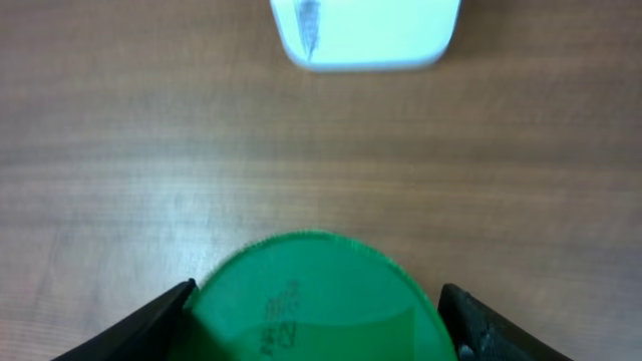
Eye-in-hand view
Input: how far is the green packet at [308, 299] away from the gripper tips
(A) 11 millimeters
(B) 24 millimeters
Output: B
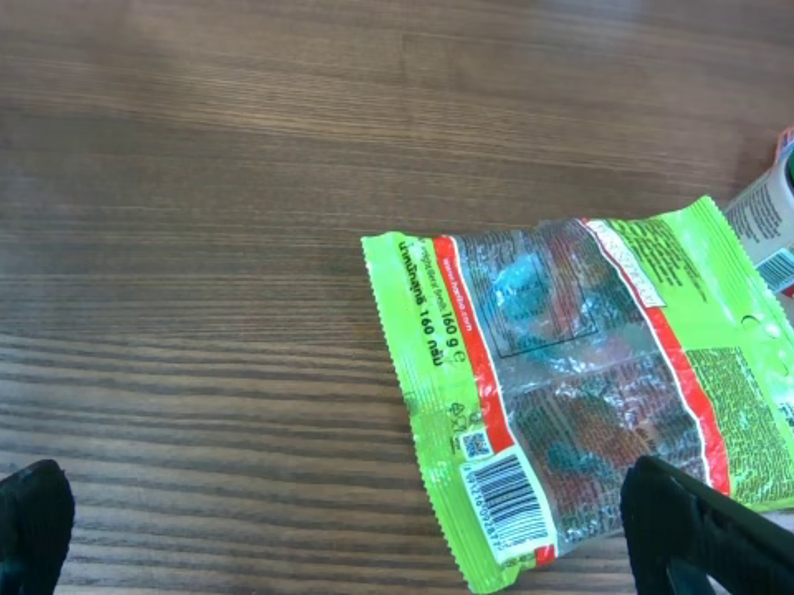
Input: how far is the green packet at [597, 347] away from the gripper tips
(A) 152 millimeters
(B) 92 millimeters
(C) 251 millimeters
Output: A
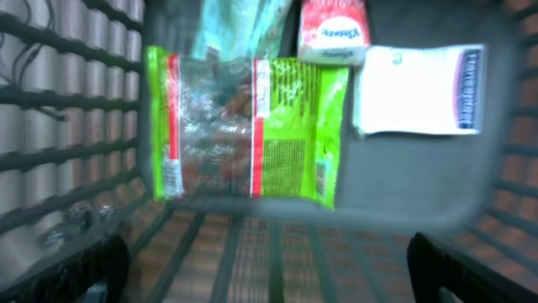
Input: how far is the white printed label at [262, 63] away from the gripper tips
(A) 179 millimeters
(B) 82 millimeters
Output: A
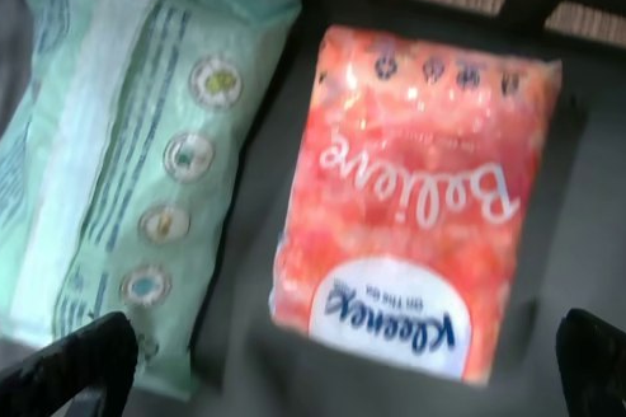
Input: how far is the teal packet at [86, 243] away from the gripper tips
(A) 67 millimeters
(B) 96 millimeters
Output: A
